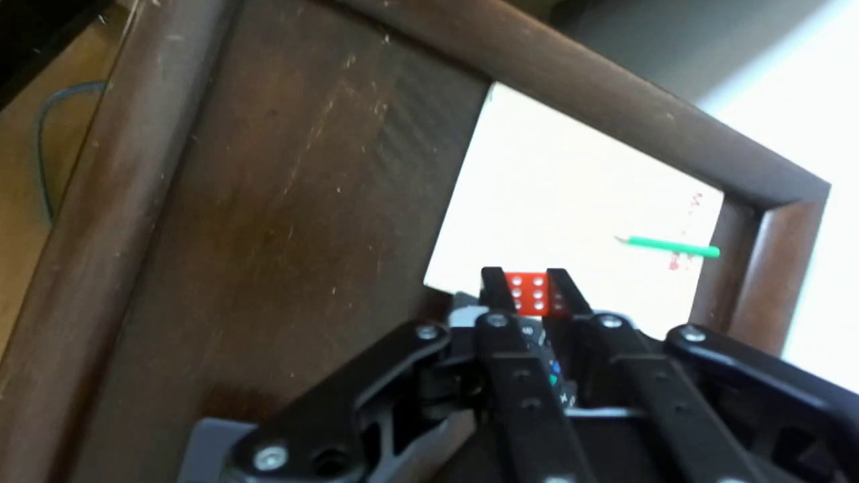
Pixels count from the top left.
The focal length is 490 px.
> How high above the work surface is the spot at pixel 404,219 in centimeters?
It's 0.0 cm up.
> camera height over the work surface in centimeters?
It's 26.4 cm up.
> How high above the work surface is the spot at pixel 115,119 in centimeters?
Its height is 2.2 cm.
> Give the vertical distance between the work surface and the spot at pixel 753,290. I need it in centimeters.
It's 2.2 cm up.
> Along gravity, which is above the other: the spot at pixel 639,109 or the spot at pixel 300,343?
It's the spot at pixel 639,109.
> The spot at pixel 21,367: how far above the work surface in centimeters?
Its height is 2.0 cm.
